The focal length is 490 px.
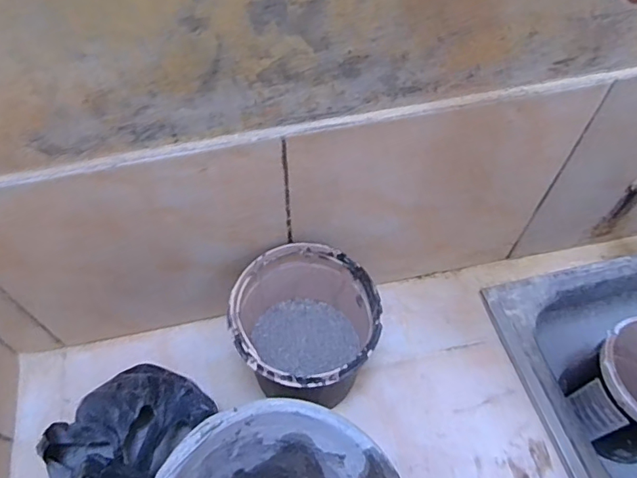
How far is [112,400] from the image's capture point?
2.112 feet

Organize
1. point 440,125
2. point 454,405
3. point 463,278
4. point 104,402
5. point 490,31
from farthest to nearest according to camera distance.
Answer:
1. point 463,278
2. point 454,405
3. point 104,402
4. point 440,125
5. point 490,31

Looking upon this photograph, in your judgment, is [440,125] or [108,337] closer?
[440,125]

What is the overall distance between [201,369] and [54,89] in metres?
0.488

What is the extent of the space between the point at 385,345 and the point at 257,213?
32.1cm

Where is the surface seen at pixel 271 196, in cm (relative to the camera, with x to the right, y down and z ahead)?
(-6.0, -5.4, 61.8)

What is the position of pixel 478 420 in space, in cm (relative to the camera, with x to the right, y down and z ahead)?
(23.7, 27.0, 75.6)

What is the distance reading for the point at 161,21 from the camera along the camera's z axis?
0.407 m

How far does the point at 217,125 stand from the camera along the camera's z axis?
0.517 m

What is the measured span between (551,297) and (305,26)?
25.93 inches

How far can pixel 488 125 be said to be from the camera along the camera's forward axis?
1.972 feet

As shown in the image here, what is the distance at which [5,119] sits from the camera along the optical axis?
44.6cm

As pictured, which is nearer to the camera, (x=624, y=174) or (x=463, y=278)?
(x=624, y=174)

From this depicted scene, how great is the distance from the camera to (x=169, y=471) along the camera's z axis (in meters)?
0.428

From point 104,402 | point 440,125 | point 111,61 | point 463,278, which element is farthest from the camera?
point 463,278

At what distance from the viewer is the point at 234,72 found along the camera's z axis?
47.0 centimetres

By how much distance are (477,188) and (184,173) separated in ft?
1.333

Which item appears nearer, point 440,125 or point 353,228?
point 440,125

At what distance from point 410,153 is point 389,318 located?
0.329m

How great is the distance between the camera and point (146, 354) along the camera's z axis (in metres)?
0.797

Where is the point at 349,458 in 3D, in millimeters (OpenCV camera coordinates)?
(31, 225, 512)

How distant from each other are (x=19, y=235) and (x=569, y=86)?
26.46 inches

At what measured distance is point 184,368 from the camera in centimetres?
77.8
